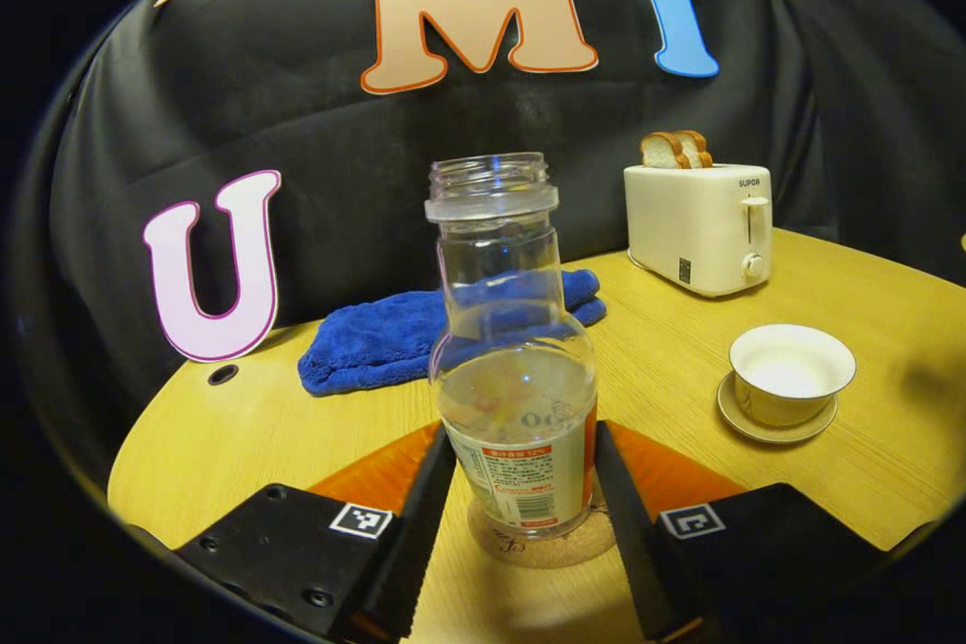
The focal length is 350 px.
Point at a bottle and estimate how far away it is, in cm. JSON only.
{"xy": [510, 357], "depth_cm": 10.1}
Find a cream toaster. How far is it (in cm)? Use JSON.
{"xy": [697, 208], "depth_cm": 34.3}
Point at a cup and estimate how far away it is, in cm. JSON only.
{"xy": [795, 366], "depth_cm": 18.5}
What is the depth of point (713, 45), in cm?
48.7
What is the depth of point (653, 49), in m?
0.462
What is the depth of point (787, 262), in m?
0.447
